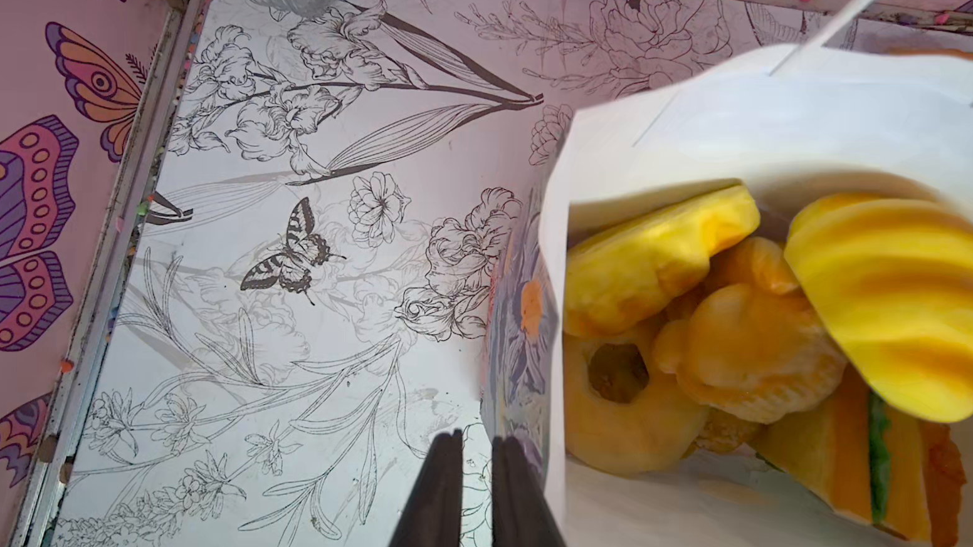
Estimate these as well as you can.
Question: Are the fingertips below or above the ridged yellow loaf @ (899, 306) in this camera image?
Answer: below

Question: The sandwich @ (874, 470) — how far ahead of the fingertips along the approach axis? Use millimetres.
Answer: 50 millimeters

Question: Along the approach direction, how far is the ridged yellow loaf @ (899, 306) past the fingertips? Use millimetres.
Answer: 66 millimeters

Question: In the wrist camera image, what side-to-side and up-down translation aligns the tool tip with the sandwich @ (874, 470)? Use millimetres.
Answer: 162 millimeters to the right; 78 millimeters down

